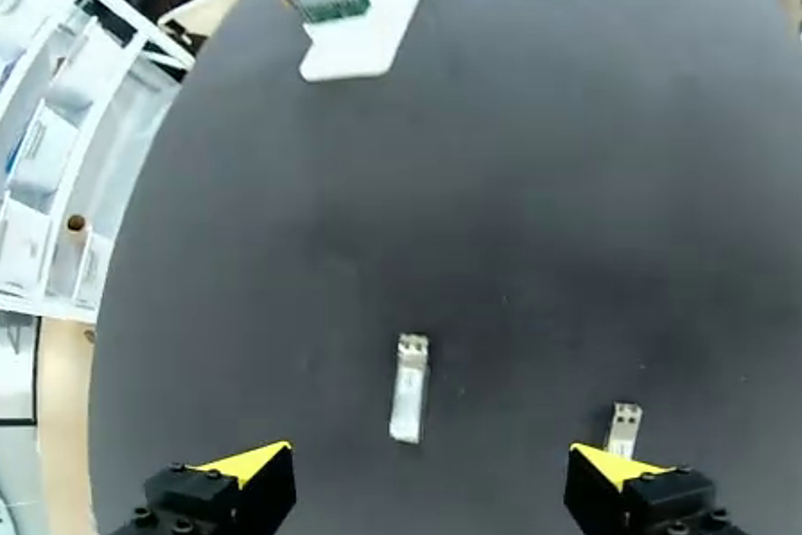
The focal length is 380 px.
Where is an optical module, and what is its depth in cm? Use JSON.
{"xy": [409, 390], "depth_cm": 19.1}
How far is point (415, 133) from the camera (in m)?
0.225
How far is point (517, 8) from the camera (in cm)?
22.3
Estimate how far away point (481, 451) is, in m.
0.185
